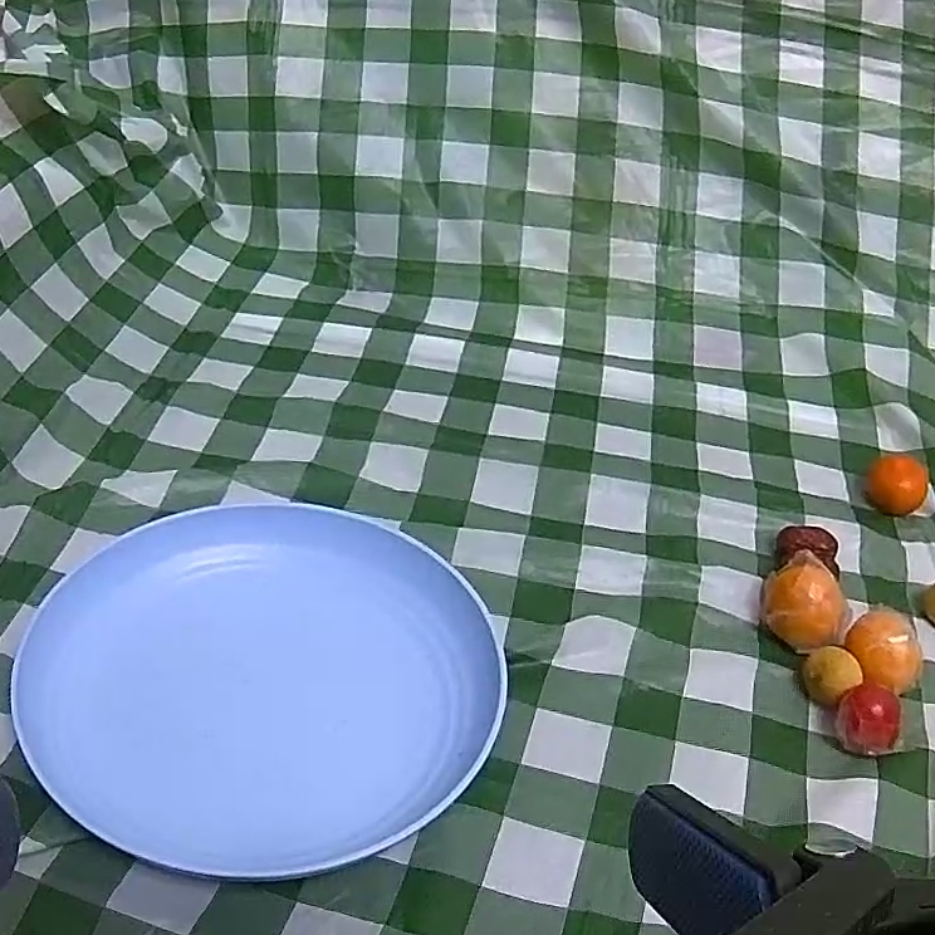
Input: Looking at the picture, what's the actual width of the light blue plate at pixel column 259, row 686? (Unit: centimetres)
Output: 19.5 centimetres
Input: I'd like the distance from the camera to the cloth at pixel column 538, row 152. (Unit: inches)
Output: 23.4 inches
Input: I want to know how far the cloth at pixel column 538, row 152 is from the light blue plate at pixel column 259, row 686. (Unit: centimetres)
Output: 43.0 centimetres
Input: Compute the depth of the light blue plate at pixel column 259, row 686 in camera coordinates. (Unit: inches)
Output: 15.2 inches
